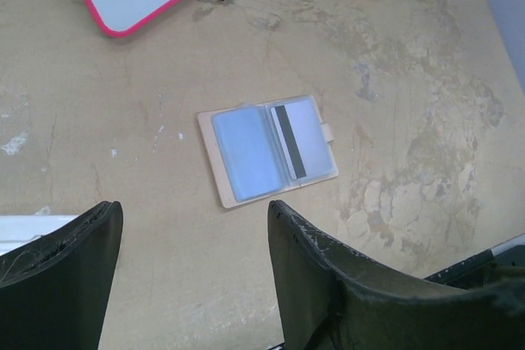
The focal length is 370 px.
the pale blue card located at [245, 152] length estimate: 9.7 centimeters
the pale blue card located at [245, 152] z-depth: 40.0 centimeters
